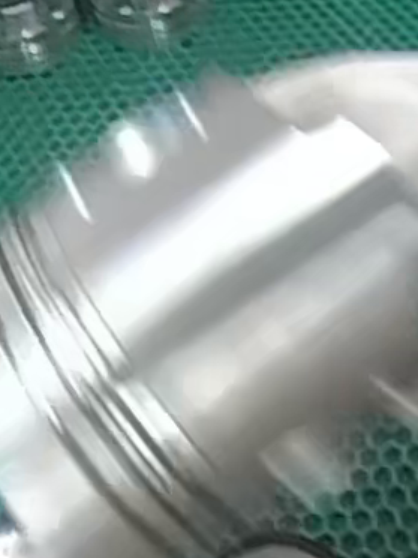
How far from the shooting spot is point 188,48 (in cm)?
70.9

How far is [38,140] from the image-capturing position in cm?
67.2

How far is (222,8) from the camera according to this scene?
0.73 meters

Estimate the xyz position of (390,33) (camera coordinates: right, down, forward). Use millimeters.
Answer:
(134, -182, 696)

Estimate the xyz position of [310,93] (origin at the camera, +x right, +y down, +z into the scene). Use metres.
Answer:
(0.025, -0.046, 0.238)

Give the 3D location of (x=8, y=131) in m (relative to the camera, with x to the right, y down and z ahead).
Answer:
(-0.137, -0.102, 0.678)

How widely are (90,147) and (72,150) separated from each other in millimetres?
13

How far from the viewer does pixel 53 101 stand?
2.266ft

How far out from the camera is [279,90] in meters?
0.24

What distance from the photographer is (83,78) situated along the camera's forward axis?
2.302 feet

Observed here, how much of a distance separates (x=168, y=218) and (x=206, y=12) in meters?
0.56

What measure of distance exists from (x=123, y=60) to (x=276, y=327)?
21.49 inches

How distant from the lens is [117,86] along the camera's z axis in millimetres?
689

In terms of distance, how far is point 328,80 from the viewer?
9.37 inches

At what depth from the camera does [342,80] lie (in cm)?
23.6
